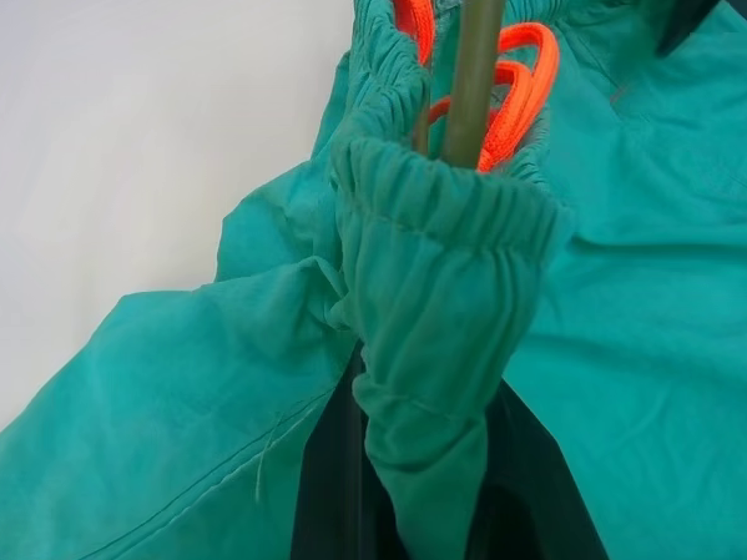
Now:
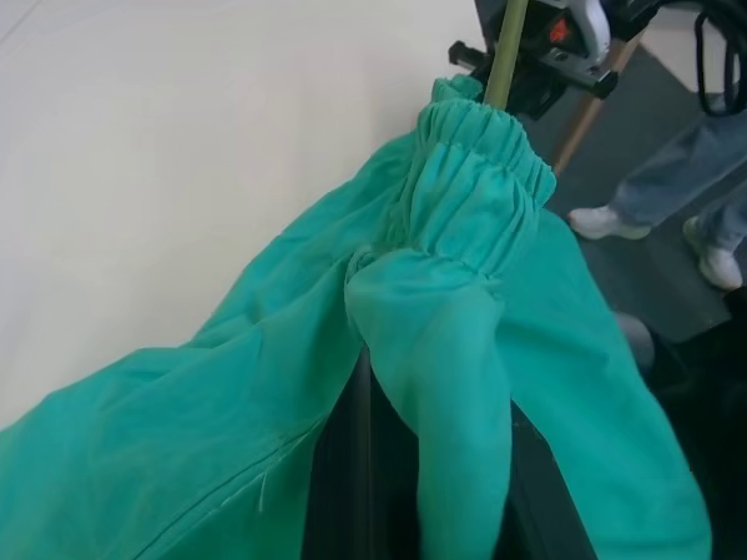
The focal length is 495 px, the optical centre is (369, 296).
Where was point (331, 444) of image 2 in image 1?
on the gripper
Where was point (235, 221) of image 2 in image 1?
[273, 140]
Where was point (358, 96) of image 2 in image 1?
out of view
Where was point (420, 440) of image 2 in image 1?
moved
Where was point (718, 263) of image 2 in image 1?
out of view
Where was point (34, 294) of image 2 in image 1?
[98, 290]
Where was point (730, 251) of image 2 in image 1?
out of view
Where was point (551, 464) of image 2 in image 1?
on the gripper
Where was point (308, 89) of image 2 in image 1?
out of view
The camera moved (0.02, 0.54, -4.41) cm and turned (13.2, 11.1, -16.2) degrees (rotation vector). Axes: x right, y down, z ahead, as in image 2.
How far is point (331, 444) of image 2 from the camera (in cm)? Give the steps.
In image 1: it moves with the camera, so can't triangulate
Depth ≈ 6.3 cm
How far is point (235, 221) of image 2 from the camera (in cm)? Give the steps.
In image 1: (273, 140)
Lens distortion: small
With the camera's turn undone = (273, 140) rotated by (-13.2, -11.1, 16.2) degrees = (210, 220)
Parallax in x = 210 − 235 = -25 px
Pixels from centre = 210 − 369 = -159 px
Depth = (focal length × move right − pixels from centre × move ahead) ÷ parallax = (495 × 0.02 − (-159) × (-4.41)) ÷ (-25) = (9.9 − 701.19) ÷ (-25) = -691.29 ÷ (-25) = 27.7 cm
